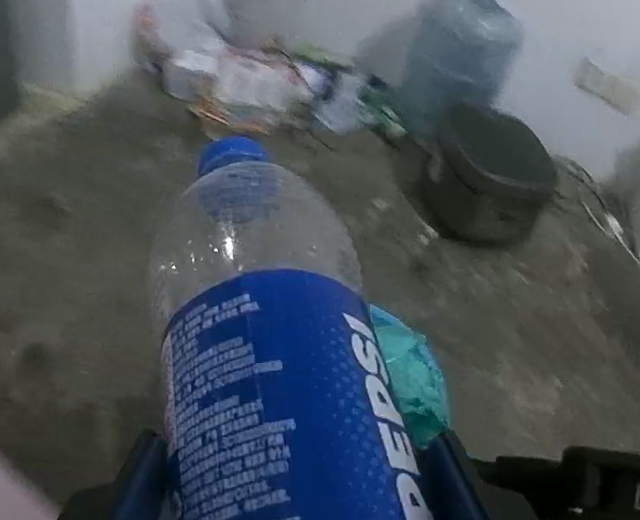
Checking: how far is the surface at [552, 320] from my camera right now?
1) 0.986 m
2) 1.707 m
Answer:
1
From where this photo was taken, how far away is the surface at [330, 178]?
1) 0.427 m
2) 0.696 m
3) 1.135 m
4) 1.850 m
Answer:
3
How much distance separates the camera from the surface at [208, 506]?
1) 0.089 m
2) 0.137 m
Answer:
1
